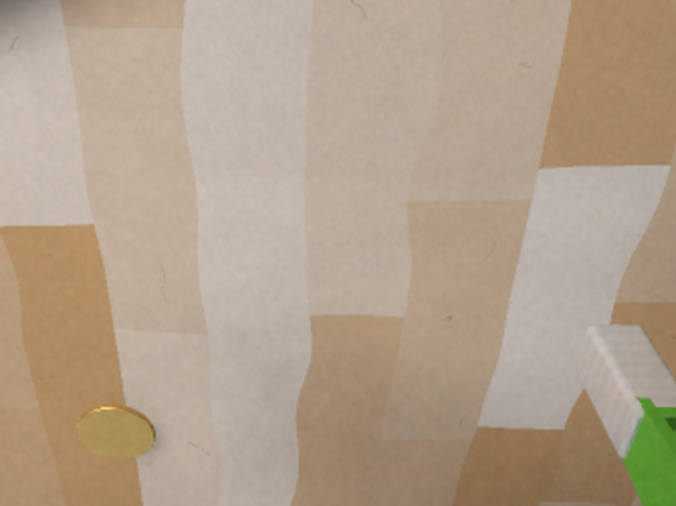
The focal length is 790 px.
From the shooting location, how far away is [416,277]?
219 mm

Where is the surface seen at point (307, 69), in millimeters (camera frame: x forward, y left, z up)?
(179, 7, 42)

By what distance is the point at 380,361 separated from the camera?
0.782 ft

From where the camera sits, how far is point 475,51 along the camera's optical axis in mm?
180

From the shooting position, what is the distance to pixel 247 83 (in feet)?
0.592

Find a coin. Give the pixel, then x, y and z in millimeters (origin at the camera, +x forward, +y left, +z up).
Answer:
(116, 432), at (250, 72, -59)

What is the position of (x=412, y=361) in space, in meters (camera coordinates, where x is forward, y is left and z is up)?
(0.239, -0.021, -0.032)

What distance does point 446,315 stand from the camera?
0.228 metres

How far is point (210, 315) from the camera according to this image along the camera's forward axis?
0.224 metres

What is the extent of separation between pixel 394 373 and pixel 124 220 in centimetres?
9.4

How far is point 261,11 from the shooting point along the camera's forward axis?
0.170m

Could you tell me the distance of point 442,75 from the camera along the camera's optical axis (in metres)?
0.183
